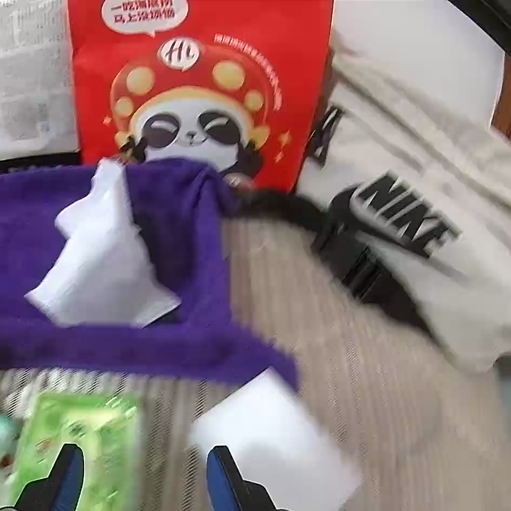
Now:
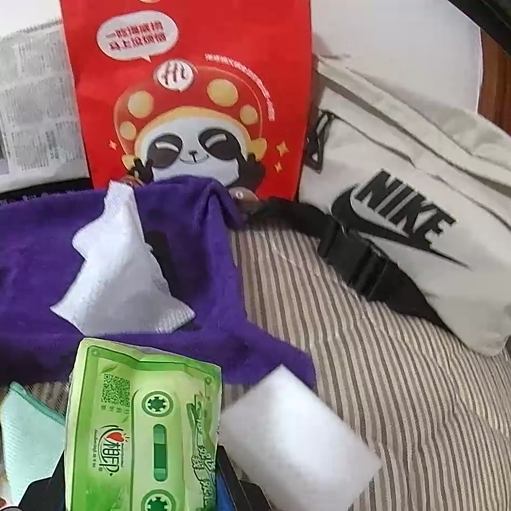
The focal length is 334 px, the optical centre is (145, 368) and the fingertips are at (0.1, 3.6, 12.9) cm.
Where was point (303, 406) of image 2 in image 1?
[287, 411]
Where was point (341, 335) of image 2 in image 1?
[329, 339]
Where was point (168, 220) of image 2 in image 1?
[158, 203]
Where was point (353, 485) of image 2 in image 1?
[331, 495]
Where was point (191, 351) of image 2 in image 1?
[173, 345]
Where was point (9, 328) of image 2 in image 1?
out of view
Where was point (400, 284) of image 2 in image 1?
[395, 290]
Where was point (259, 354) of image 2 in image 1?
[243, 352]
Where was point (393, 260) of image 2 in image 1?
[390, 266]
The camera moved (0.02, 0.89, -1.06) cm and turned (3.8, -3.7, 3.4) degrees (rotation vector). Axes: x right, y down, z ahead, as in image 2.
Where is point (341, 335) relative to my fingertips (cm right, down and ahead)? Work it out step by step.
Match in image 1: (329, 339)
Lens distortion: too large to triangulate
Depth: about 22.1 cm
Right of the camera: about 14.9 cm
Down from the camera: about -2.5 cm
Offset = (right, down, depth) - fingertips = (14.9, -2.5, 22.1) - (0.1, 3.6, 12.9) = (14.8, -6.1, 9.2) cm
Would the fingertips close on that exact spot? no
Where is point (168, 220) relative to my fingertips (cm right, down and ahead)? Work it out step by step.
Match in image 1: (158, 203)
Lens distortion: too large to triangulate
Depth: about 30.7 cm
Right of the camera: about 2.2 cm
Down from the camera: about -14.7 cm
Offset = (right, down, depth) - fingertips = (2.2, -14.7, 30.7) - (0.1, 3.6, 12.9) = (2.1, -18.3, 17.8) cm
Would the fingertips close on that exact spot? no
